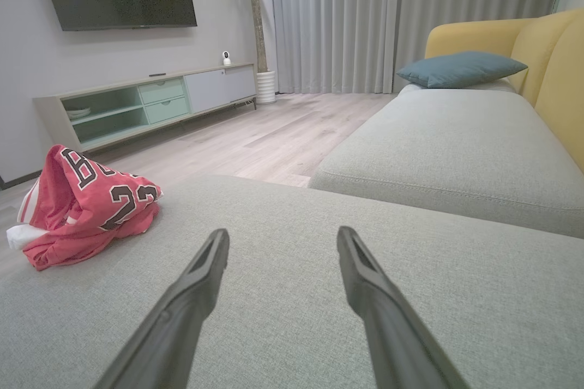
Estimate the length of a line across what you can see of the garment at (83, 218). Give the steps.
Real size ≈ 15.2 cm
Edge pixels: (59, 265), (110, 168)
Size in pixels = sqrt((110 - 59)^2 + (265 - 168)^2) = 110 px
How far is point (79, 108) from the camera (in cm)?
184.9
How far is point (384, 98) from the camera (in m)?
3.073
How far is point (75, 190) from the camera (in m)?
0.330
